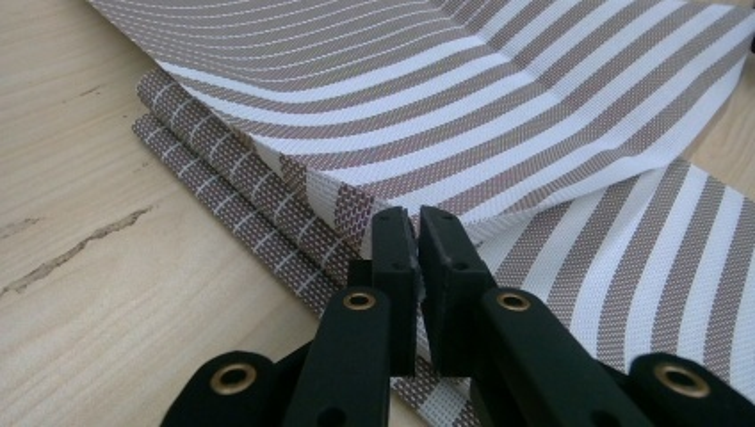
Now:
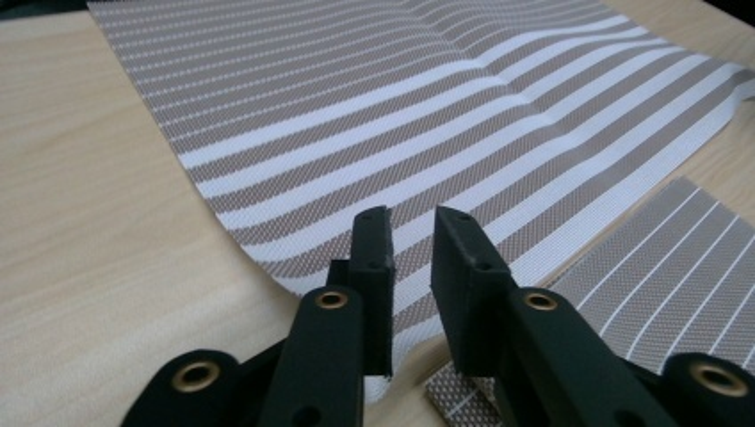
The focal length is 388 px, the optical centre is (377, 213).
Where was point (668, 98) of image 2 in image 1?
out of view
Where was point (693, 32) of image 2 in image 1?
out of view
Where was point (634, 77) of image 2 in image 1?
out of view
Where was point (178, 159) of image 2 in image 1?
out of view
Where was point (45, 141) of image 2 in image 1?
out of view
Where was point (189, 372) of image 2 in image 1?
on the gripper
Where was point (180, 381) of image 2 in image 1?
on the gripper
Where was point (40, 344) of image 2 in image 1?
out of view
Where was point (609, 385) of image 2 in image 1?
on the gripper
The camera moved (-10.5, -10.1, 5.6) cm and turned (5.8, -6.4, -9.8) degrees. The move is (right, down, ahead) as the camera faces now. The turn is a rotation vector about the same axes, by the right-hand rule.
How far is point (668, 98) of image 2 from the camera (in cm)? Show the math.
Match in image 1: out of view, so can't triangulate
Depth ≈ 31.0 cm
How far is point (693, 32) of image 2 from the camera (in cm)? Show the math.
Match in image 1: out of view, so can't triangulate
Depth ≈ 40.4 cm
